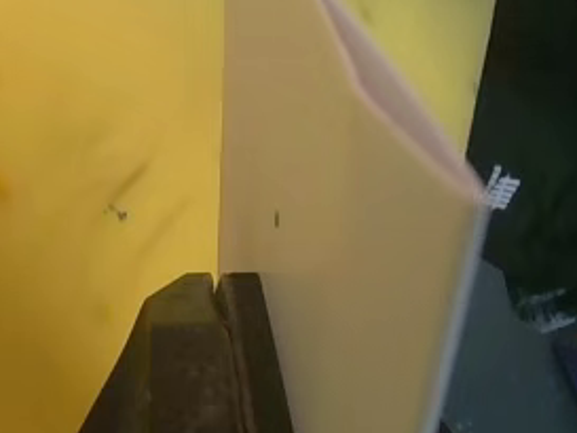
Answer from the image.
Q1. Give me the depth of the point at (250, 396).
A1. 6.7 centimetres

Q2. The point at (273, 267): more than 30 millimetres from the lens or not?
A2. yes

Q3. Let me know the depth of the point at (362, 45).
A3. 6.3 centimetres

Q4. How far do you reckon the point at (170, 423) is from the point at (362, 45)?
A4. 3.2 centimetres

